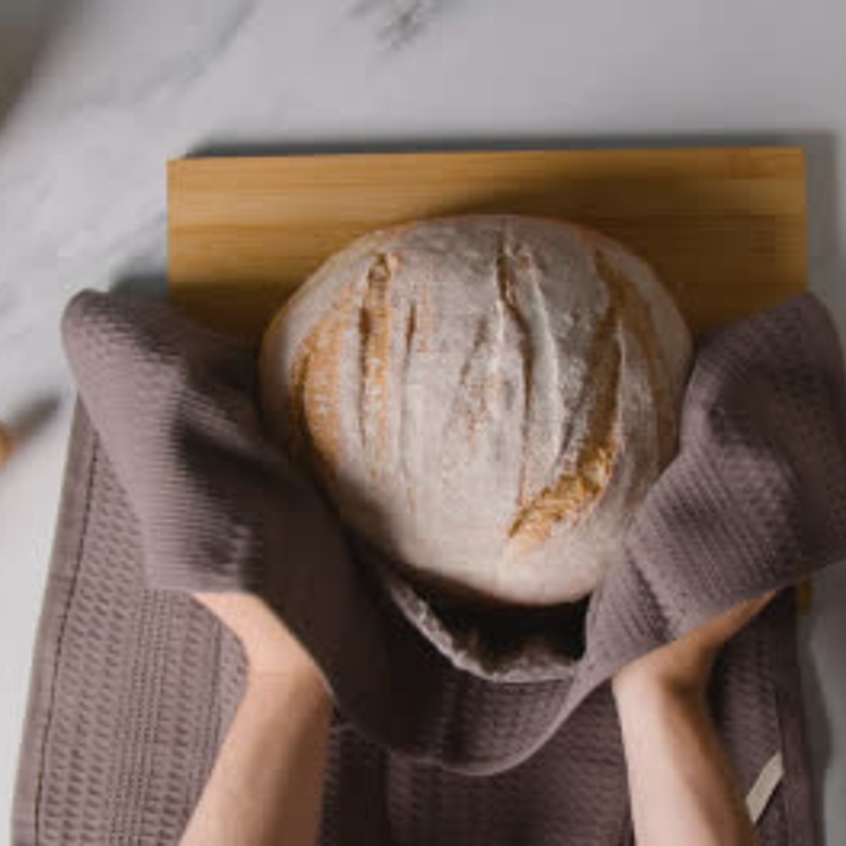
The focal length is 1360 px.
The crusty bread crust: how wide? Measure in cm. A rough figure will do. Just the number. 20
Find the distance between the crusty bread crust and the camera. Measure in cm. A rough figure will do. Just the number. 64
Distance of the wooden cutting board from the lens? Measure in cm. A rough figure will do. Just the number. 78
